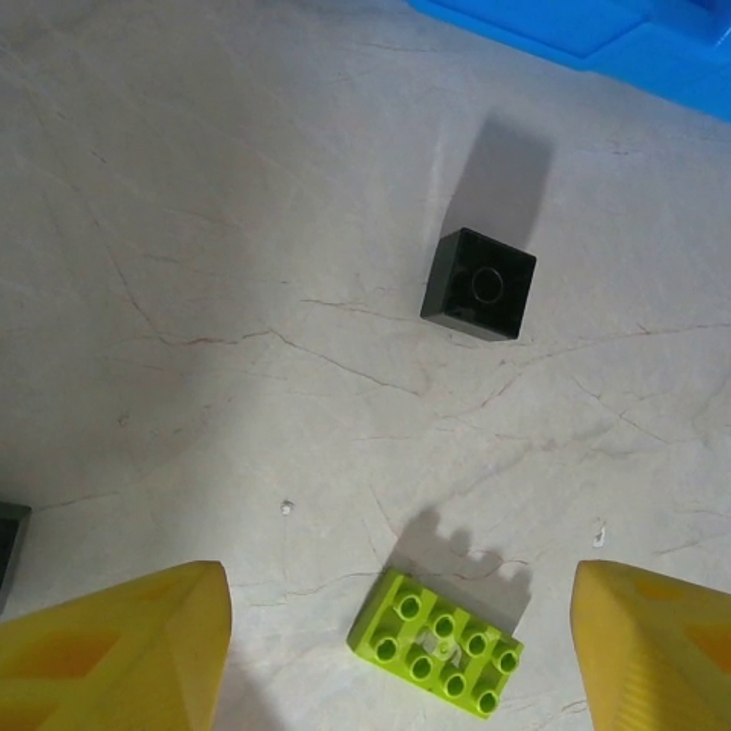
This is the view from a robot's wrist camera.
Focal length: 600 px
Operator: Suppose a robot drags the black cube at x=478, y=285 a little to the left. Relative to the image, is that away from the centre or toward the centre?
[A] toward the centre
[B] away from the centre
Robot: A
Operator: A hand reaching in from which edge of the photo is more likely to knock the black cube at x=478, y=285, right or left?
[A] right
[B] left
Robot: A
